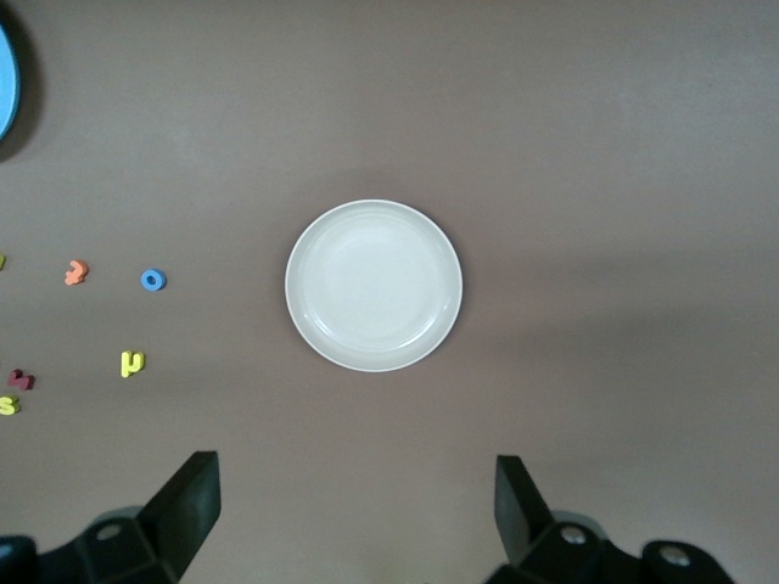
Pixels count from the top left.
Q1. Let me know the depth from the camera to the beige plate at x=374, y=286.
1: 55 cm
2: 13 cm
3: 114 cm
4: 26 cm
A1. 1

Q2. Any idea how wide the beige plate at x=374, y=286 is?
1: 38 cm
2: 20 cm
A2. 2

